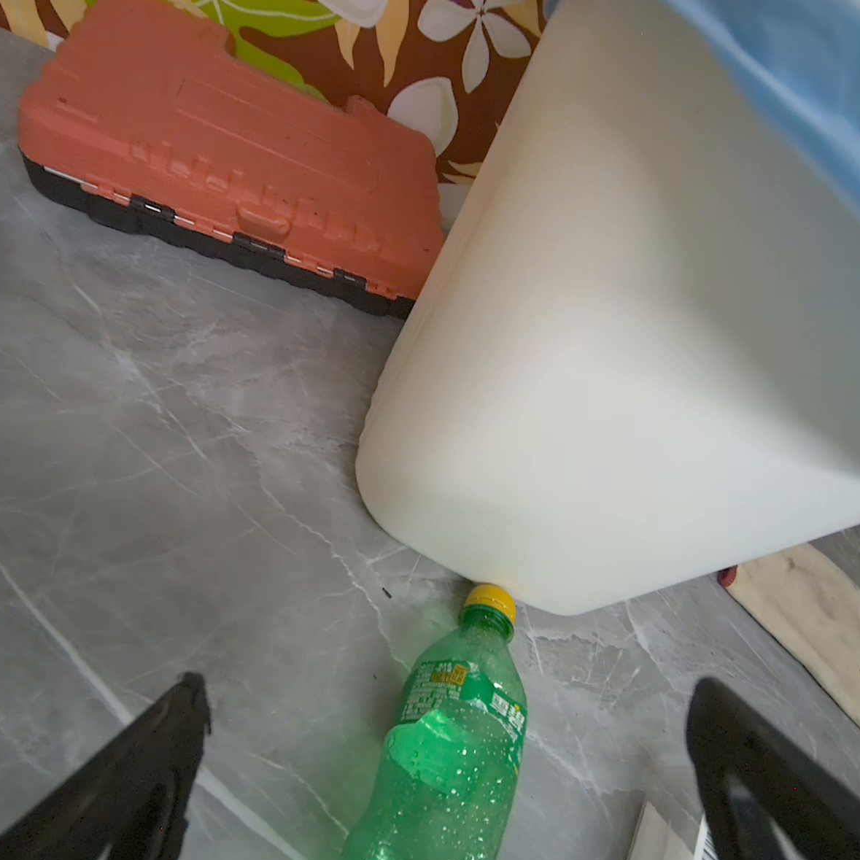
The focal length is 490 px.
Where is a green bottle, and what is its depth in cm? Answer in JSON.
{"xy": [430, 828], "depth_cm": 18.8}
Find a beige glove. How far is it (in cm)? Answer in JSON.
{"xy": [791, 588], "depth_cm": 45.5}
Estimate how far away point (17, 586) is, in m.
0.209
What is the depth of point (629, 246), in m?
0.133
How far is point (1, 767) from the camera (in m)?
0.182
